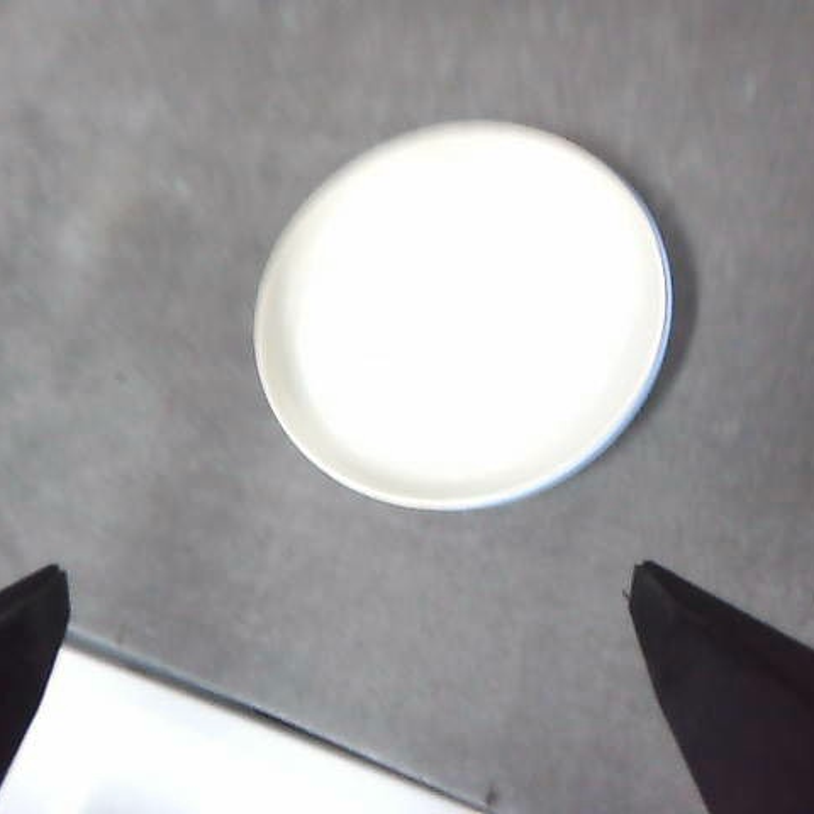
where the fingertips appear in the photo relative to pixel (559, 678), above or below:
above
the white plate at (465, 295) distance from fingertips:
0.297 m
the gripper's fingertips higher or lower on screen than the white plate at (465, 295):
lower
